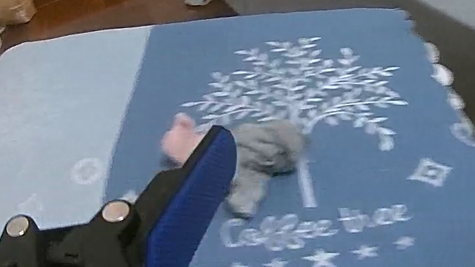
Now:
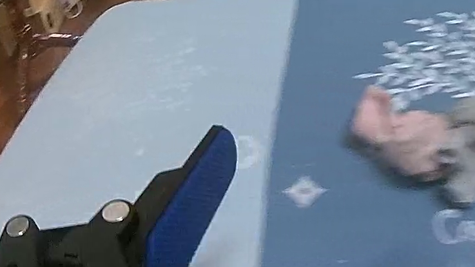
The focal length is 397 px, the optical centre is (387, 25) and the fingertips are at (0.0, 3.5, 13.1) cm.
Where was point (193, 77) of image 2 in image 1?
[63, 109]
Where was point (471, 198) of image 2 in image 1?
[246, 209]
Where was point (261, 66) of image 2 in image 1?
[112, 98]
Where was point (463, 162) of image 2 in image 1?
[238, 179]
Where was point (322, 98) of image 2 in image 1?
[153, 125]
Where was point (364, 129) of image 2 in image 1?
[172, 151]
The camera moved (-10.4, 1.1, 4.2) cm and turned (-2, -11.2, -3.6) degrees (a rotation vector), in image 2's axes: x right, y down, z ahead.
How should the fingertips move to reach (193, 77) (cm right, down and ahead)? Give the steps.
In image 1: (63, 109)
Lens distortion: too large to triangulate
Depth ≈ 32.2 cm
Right of the camera ≈ -17.2 cm
Down from the camera ≈ 4.6 cm
Offset = (right, down, depth) - fingertips = (-17.2, 4.6, 32.2) - (0.0, 3.5, 13.1) = (-17.2, 1.1, 19.1) cm
Would the fingertips close on that exact spot? no
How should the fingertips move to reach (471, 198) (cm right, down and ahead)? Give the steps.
In image 1: (246, 209)
Lens distortion: too large to triangulate
Depth ≈ 21.5 cm
Right of the camera ≈ 5.0 cm
Down from the camera ≈ 10.2 cm
Offset = (right, down, depth) - fingertips = (5.0, 10.2, 21.5) - (0.0, 3.5, 13.1) = (5.0, 6.7, 8.4) cm
Would the fingertips close on that exact spot? no
